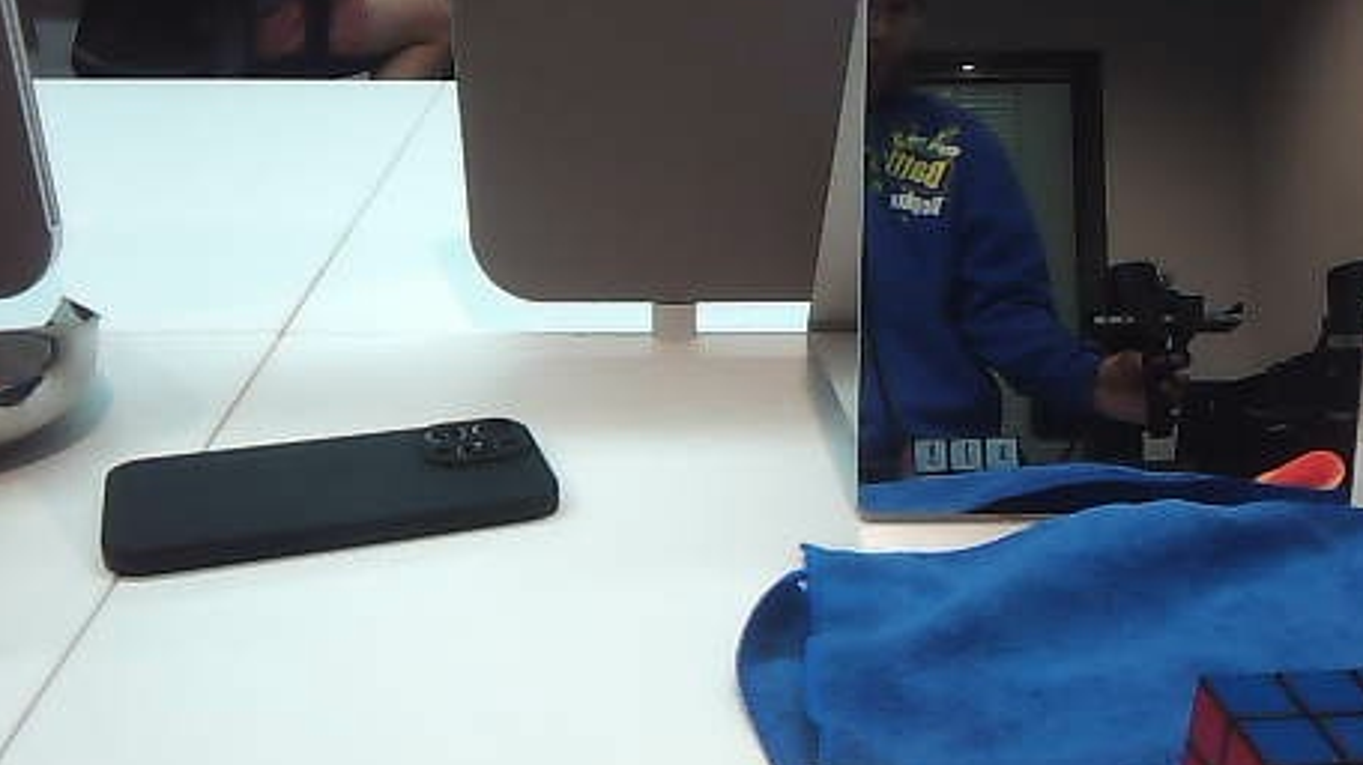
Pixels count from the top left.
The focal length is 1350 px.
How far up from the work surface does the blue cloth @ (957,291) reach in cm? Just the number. 14.4
